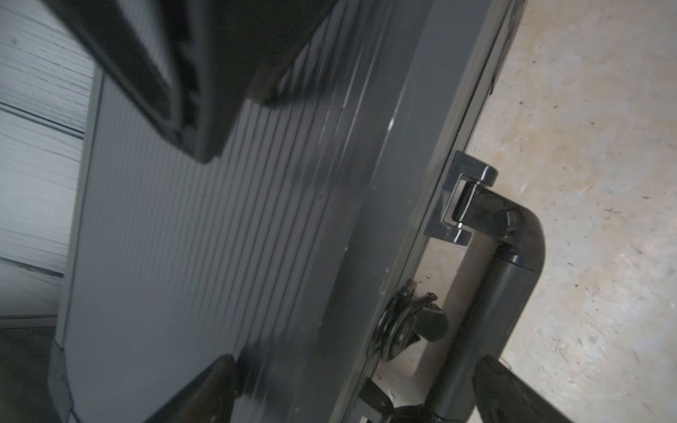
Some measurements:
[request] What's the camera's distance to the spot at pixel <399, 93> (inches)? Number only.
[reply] 2.6
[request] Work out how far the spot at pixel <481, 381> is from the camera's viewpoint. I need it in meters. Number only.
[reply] 0.083
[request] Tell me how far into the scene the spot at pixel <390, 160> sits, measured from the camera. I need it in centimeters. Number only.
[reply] 6.6
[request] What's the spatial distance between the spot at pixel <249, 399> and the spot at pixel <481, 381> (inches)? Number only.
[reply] 3.3
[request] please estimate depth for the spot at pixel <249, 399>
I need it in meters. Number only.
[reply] 0.088
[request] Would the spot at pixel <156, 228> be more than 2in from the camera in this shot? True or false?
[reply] true
